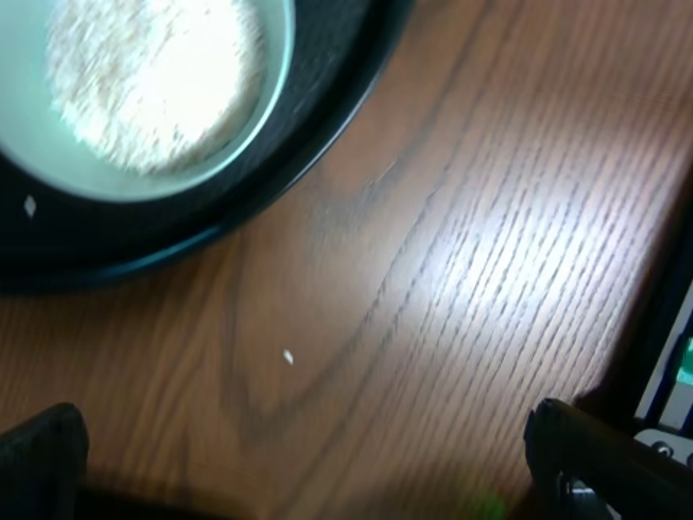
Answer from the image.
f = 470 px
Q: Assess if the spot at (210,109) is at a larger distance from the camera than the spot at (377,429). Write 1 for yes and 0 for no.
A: 0
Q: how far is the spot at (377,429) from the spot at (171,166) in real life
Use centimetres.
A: 16.2 cm
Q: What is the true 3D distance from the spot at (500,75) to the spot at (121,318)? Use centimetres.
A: 21.2 cm
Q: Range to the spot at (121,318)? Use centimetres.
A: 21.6 cm
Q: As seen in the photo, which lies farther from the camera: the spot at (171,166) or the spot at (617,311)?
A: the spot at (617,311)
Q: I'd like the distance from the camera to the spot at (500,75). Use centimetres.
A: 22.3 cm
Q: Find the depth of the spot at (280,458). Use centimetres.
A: 23.7 cm
